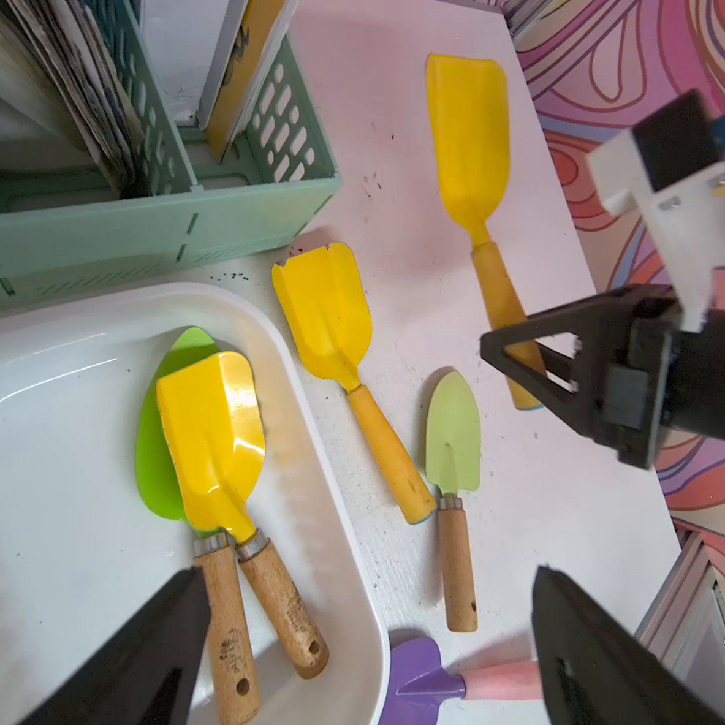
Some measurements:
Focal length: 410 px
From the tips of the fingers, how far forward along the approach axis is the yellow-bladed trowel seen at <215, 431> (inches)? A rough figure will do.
5 inches
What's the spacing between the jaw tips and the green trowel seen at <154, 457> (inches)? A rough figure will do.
7 inches
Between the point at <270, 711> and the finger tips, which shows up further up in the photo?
the finger tips
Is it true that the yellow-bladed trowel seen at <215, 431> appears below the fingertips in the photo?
no
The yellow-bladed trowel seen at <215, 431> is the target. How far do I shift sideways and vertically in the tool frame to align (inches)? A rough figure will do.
3 inches left, 2 inches down
